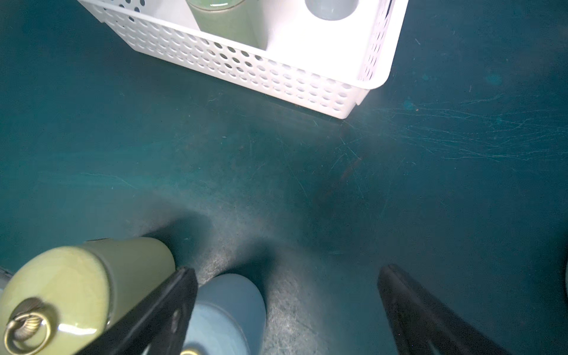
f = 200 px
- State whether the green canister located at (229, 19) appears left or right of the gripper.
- Left
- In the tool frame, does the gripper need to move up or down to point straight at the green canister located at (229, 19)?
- Up
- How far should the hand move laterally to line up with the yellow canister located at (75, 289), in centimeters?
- Left 14.2 centimeters
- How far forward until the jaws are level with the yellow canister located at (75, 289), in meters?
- 0.024 meters
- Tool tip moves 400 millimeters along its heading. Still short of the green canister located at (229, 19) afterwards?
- No
